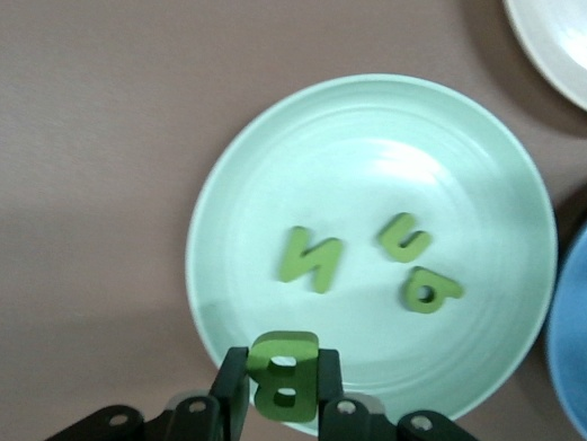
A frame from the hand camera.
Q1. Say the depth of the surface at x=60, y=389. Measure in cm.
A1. About 25.5 centimeters

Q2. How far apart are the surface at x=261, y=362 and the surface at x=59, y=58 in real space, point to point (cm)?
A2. About 19.5 centimeters

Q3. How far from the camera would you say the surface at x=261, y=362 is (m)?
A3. About 0.147 meters

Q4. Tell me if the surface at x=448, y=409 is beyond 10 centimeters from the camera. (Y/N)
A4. Y

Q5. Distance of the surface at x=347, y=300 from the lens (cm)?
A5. About 25.2 centimeters

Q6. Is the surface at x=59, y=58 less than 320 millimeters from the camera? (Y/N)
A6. Y

